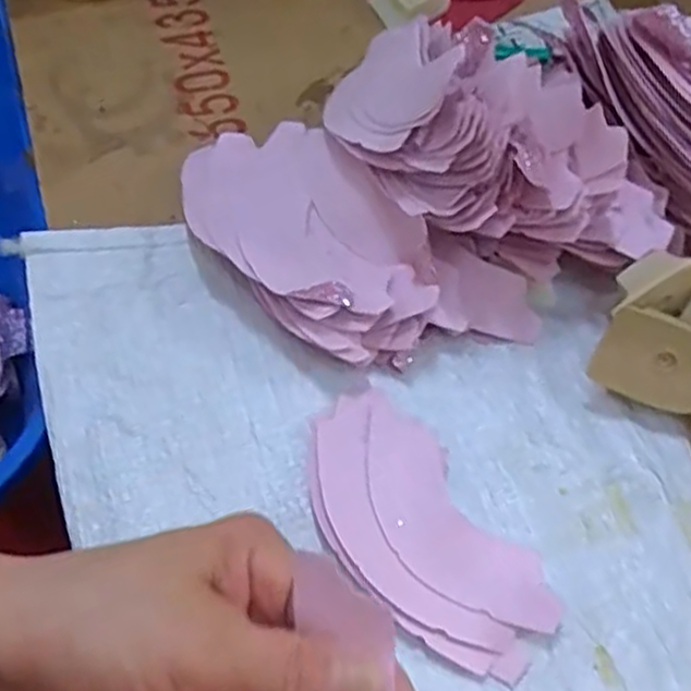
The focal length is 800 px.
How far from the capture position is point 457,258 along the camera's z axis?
0.393 metres

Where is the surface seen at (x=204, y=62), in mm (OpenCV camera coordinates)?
(-83, -167, 479)

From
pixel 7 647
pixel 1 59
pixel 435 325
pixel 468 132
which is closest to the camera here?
pixel 7 647

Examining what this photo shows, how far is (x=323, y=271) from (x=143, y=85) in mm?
174

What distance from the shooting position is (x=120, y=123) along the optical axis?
447mm

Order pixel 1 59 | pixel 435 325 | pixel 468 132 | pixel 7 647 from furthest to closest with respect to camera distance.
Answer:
pixel 1 59 → pixel 435 325 → pixel 468 132 → pixel 7 647

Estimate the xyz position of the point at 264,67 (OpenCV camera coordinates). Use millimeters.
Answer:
(-47, -162, 472)

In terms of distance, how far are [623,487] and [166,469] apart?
0.206m

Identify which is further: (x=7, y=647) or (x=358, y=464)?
(x=358, y=464)

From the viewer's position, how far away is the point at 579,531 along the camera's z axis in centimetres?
34.7

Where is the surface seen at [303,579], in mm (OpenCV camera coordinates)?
(-13, 73, 244)

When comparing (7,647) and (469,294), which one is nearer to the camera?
(7,647)

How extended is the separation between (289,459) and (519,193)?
158 millimetres

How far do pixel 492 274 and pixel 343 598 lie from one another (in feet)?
0.667

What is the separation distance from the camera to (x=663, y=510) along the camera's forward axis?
1.153ft

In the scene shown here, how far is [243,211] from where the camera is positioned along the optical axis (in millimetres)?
393

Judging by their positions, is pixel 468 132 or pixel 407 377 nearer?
pixel 468 132

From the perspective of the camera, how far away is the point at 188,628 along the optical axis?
21.8 cm

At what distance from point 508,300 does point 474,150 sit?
0.273 feet

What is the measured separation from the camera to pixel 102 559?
0.785 feet

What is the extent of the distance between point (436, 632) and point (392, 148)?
0.686ft

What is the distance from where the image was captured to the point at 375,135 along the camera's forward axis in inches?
14.55

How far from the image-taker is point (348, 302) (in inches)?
14.35
